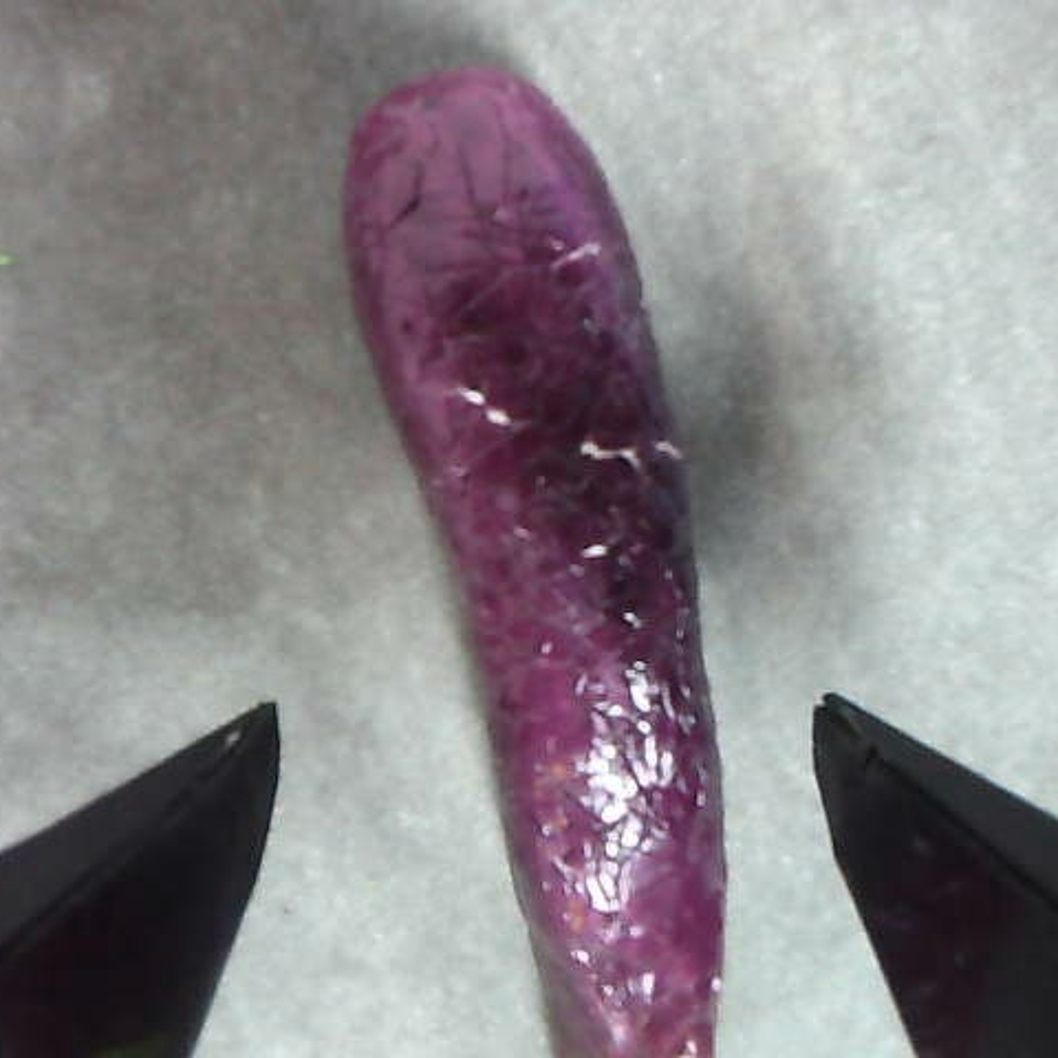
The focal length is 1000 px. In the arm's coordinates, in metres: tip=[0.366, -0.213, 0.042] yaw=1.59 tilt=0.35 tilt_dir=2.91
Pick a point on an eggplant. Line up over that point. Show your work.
Eggplant: pixel (567, 594)
Spot straight below the gripper: (547, 732)
Gap right in the picture ≈ 0.001 m
Gap up in the picture ≈ 0.020 m
Picture right, in the arm's axes = (cos(yaw), sin(yaw)) = (cos(1.59), sin(1.59)) = (-0.019, 1.000)
Picture up, in the arm's axes = (-sin(yaw), cos(yaw)) = (-1.000, -0.019)
Move = gap right * picture right + gap up * picture up = 0.001 * (-0.019, 1.000) + 0.020 * (-1.000, -0.019) = (-0.020, 0.001) m
Goal = tip + move = (0.366, -0.213) + (-0.020, 0.001) = (0.346, -0.212) m
Length of the move = sqrt((-0.020)^2 + 0.001^2) = 0.02002 m
Lined up before the move (within 0.02 m)? 0.02002 >= 0.02, so no
